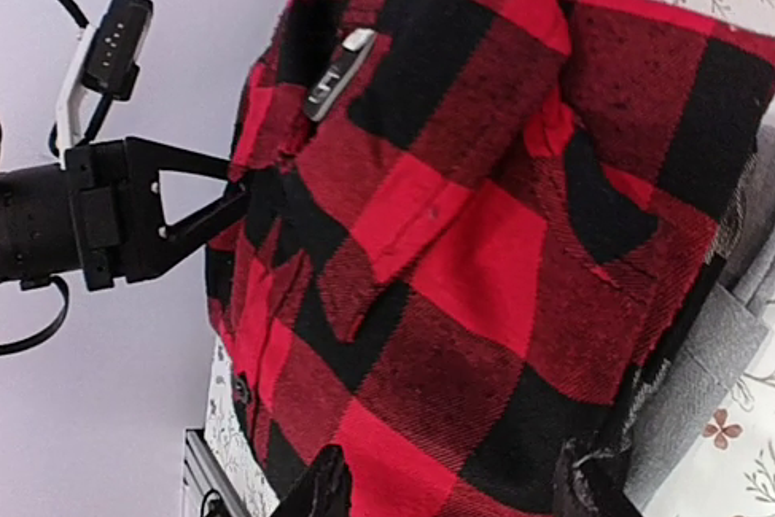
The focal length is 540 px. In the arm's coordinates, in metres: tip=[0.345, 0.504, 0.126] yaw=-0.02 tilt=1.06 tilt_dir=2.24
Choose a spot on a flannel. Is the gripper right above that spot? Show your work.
Flannel: at (452, 263)
Where the gripper would land: (679, 402)
Error right in the image ≈ -0.027 m
Error up in the image ≈ 0.045 m
Image right, in the arm's axes = (cos(yaw), sin(yaw)) = (cos(-0.02), sin(-0.02)) = (1.000, -0.020)
Image up, in the arm's axes = (-sin(yaw), cos(yaw)) = (0.020, 1.000)
Move = error right * image right + error up * image up = -0.027 * (1.000, -0.020) + 0.045 * (0.020, 1.000) = (-0.026, 0.046) m
Target = tip + move = (0.345, 0.504) + (-0.026, 0.046) = (0.319, 0.550) m
Length of the move = sqrt((-0.026)^2 + 0.046^2) = 0.053 m
Lined up (within 0.02 m)? 0.053 >= 0.02, so no
